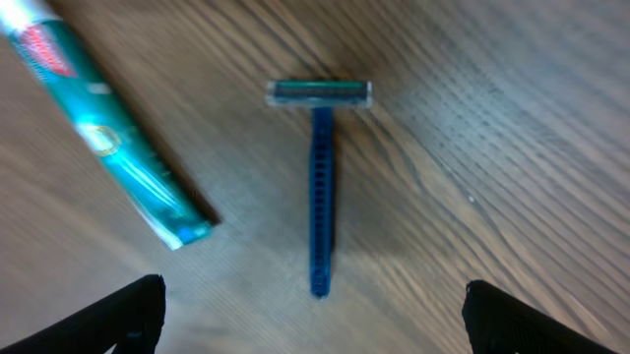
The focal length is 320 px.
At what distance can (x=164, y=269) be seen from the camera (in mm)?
195

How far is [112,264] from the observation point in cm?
19.9

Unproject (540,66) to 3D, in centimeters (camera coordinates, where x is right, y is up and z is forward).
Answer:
(9.7, 4.8, 13.7)

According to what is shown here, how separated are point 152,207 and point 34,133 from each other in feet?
0.28

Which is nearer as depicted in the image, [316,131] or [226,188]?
[316,131]

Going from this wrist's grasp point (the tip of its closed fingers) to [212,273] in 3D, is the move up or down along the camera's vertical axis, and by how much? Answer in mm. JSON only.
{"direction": "down", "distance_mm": 24}

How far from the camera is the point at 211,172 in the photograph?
172 mm

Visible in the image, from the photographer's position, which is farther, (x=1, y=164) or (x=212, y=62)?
(x=1, y=164)

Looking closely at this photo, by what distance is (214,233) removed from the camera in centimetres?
18.3

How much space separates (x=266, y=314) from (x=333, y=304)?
0.04 metres

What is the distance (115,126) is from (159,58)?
0.130ft

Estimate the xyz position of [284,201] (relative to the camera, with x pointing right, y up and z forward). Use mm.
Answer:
(-17, -12, 171)

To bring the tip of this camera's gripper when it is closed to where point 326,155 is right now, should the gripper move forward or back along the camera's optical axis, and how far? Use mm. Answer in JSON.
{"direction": "forward", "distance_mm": 59}

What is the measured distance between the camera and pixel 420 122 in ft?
0.49

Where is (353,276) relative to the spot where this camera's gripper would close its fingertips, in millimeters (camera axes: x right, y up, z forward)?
(22, -22, 84)

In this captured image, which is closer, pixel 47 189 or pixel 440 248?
pixel 440 248

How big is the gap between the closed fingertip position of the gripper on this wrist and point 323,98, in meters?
0.08

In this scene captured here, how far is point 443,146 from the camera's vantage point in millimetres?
152

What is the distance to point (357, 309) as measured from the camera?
0.609 feet

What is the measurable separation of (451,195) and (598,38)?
0.09 m

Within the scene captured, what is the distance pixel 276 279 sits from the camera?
7.36 inches

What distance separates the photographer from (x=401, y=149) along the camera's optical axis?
156 millimetres

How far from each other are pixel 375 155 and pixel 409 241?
0.05m

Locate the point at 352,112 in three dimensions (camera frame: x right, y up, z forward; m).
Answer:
(0.017, 0.031, 0.153)

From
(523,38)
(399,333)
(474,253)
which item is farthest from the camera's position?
(399,333)

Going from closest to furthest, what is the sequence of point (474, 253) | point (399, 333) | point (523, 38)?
point (523, 38), point (474, 253), point (399, 333)
